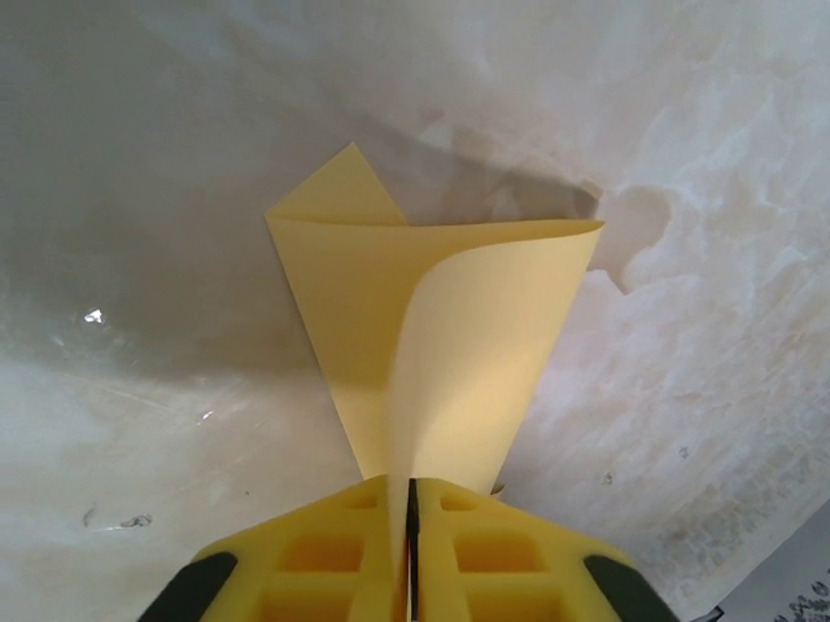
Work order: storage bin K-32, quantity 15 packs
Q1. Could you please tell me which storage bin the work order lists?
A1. The work order lists storage bin K-32.

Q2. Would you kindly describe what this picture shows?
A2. A yellow gripper holds a folded piece of yellow paper over a pale, shiny, marbled surface.

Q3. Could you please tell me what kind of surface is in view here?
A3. A pale, glossy, marbled surface

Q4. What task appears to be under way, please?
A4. Folding or handling a sheet of paper

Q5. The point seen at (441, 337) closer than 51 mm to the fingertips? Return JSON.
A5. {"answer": true}

